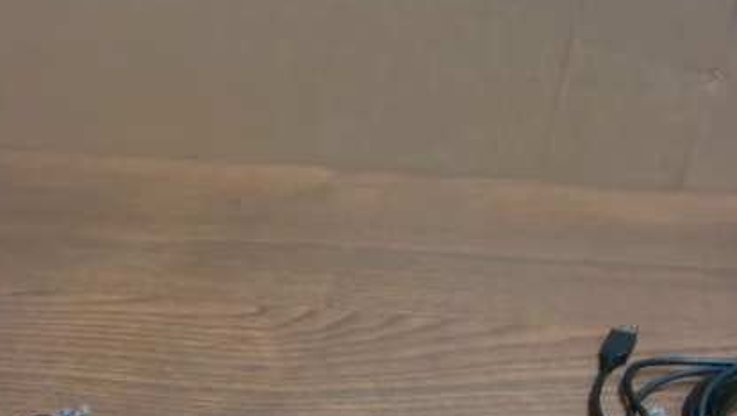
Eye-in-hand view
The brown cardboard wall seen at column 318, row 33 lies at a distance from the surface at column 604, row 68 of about 28.1 cm.
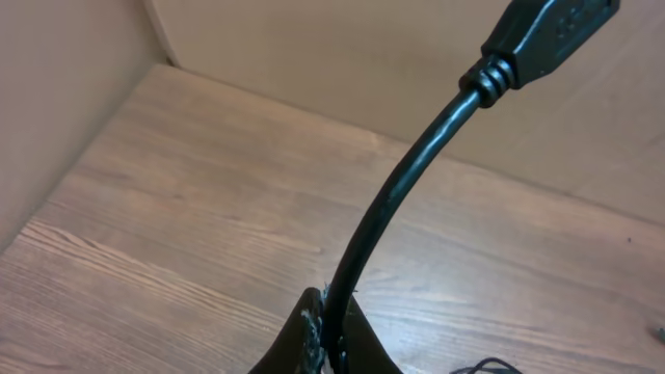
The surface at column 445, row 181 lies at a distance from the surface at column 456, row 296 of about 20.8 cm.
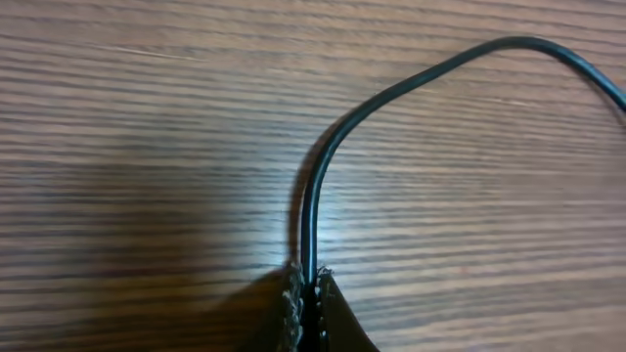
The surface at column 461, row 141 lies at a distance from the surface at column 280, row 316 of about 10.7 cm.
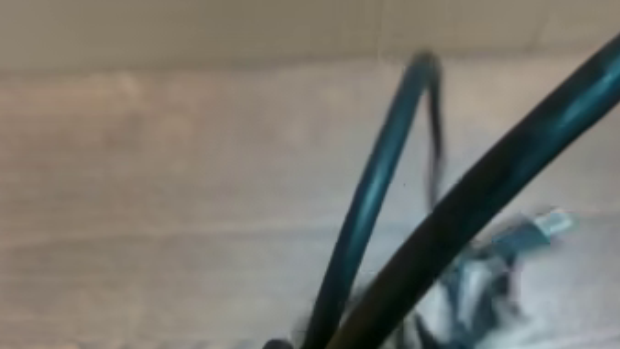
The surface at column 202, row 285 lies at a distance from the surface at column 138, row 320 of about 5.8 cm.
